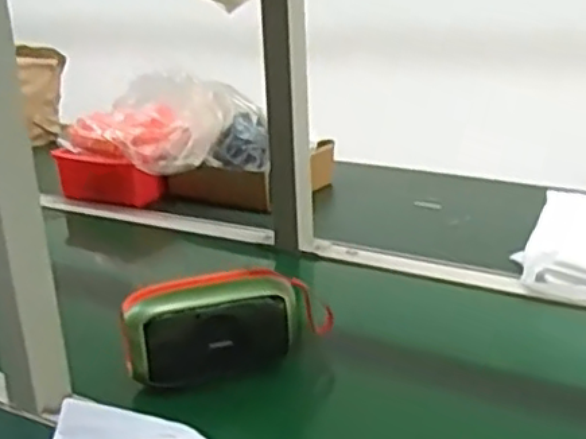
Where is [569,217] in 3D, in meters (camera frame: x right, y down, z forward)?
(0.390, -0.003, 1.116)

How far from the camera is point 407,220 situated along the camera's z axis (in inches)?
51.08

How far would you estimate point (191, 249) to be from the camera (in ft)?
4.075

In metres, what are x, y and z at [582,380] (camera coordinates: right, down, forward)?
(0.358, 0.199, 0.967)

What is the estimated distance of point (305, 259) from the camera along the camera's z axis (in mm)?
1102

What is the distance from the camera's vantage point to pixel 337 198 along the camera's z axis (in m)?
1.418

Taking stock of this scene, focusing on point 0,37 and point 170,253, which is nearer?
point 0,37

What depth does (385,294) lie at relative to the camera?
1069 mm

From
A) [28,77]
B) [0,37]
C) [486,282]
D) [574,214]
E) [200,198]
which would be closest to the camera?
[0,37]

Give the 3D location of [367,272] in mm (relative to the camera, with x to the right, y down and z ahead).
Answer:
(100, 72, 1080)

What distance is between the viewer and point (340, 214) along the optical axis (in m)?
1.411

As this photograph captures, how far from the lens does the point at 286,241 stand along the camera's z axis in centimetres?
110.4

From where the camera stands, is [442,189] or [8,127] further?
[442,189]

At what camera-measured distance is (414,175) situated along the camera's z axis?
1.289m

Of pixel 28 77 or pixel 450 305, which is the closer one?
pixel 450 305

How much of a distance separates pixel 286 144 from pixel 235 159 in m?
0.270

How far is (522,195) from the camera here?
1.192 meters

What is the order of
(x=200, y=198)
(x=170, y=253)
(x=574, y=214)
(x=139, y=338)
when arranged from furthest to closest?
(x=200, y=198), (x=170, y=253), (x=574, y=214), (x=139, y=338)

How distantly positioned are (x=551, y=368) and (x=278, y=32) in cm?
54.1

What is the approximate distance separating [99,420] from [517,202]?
2.523ft

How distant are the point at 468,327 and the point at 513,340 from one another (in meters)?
0.060

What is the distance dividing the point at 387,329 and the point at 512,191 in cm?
30.9

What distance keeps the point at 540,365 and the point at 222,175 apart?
2.077 feet
